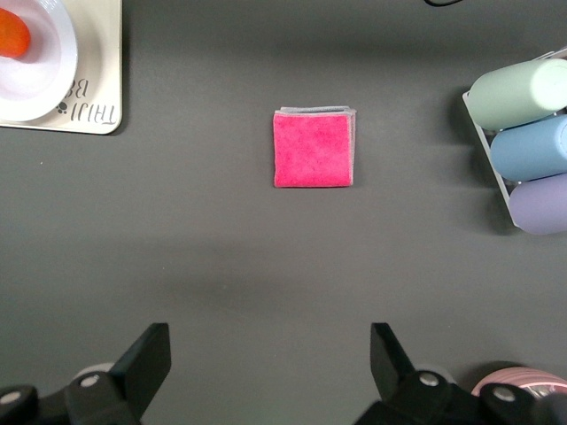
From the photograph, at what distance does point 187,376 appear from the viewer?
2.055 feet

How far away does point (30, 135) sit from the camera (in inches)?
22.89

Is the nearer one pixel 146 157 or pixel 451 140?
pixel 451 140

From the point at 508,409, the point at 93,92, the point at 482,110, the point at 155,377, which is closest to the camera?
the point at 508,409

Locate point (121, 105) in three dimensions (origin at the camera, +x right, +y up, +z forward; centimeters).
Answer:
(-26.9, 17.7, 55.7)

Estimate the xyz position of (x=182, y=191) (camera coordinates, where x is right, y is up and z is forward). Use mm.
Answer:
(-174, 37, 571)

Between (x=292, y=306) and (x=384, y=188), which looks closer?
(x=384, y=188)

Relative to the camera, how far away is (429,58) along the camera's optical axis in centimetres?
50.4

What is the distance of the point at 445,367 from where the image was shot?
57.8 centimetres

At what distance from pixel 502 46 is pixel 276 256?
46.3cm

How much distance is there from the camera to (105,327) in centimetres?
62.6

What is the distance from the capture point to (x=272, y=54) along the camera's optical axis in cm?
52.3

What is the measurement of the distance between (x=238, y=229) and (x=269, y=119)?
18.5cm

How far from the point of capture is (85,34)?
1.783ft

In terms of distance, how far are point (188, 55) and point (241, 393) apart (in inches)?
23.15

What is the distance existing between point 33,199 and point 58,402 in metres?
0.628

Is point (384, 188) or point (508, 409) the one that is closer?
point (508, 409)

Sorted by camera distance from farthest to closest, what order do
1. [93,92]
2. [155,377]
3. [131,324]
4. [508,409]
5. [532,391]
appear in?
[131,324] > [93,92] > [532,391] > [155,377] > [508,409]

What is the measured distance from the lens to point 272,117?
0.538m

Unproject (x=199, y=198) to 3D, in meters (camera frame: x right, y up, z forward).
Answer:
(-0.144, 0.025, 0.570)

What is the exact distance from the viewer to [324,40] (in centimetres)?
51.3

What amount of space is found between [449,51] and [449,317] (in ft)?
1.365

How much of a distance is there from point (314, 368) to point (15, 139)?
0.654 m
